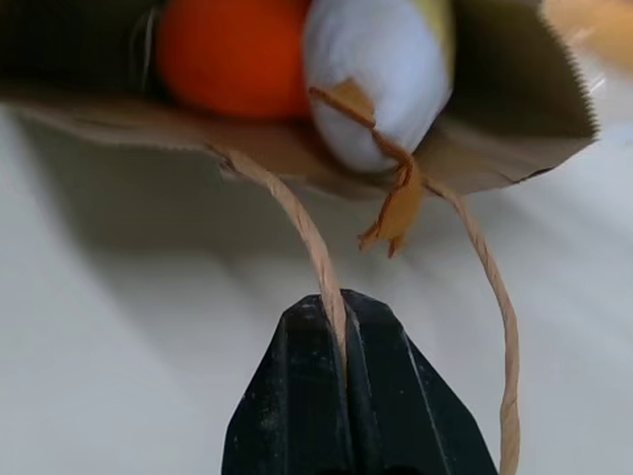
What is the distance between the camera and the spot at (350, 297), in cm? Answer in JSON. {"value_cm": 8.4}
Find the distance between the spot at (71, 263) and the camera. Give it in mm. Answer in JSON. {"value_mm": 164}
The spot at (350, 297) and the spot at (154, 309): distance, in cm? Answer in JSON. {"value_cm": 9.6}
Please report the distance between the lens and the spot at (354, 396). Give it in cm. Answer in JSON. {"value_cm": 6.7}
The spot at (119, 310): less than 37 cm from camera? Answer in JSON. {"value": true}
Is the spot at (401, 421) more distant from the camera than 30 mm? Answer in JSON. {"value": true}
